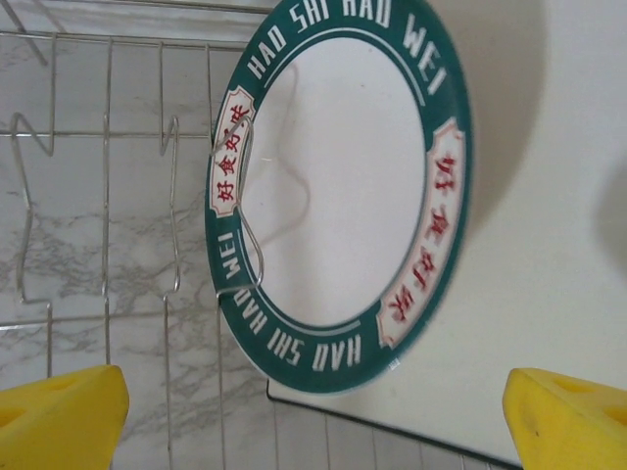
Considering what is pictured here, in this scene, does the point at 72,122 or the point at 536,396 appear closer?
the point at 536,396

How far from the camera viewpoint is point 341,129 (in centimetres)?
17.0

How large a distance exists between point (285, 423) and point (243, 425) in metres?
0.027

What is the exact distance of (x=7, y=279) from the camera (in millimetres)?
231

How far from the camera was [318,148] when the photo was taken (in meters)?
0.181

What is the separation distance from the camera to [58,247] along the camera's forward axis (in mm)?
239

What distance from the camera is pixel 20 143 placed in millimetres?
243

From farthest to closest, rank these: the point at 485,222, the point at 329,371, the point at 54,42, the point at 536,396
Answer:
the point at 54,42 → the point at 329,371 → the point at 485,222 → the point at 536,396

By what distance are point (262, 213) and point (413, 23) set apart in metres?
0.122

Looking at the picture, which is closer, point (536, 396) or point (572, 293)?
point (536, 396)

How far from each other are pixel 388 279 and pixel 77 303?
0.653 feet

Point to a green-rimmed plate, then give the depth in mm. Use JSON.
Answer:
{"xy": [338, 196], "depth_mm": 170}

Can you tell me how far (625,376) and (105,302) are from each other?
0.254m

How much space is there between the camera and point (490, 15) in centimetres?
13.4

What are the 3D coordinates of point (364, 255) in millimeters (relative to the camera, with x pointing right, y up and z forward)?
(21, -7, 155)

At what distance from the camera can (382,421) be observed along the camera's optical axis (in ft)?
0.538

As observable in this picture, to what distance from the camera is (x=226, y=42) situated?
10.36 inches

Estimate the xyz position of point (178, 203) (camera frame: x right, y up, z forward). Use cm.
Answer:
(-9.0, 2.3, 25.7)
